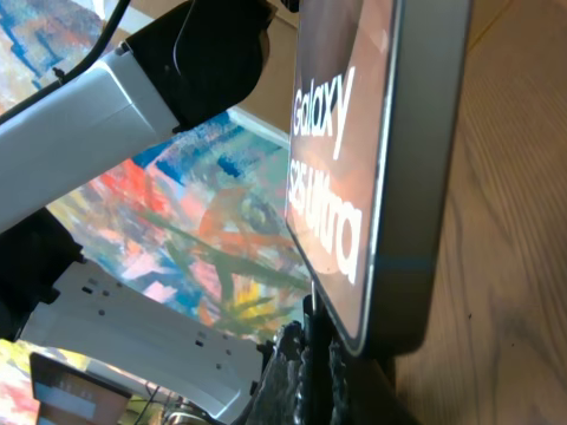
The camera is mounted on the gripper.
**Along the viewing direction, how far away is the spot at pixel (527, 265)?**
33.6 centimetres

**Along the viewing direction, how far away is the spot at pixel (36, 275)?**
30.9 centimetres

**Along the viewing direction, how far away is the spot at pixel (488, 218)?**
41.1 centimetres

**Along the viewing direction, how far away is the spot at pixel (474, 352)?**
34.8 centimetres

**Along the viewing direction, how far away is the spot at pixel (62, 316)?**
31.0 centimetres

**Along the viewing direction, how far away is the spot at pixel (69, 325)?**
31.3 centimetres

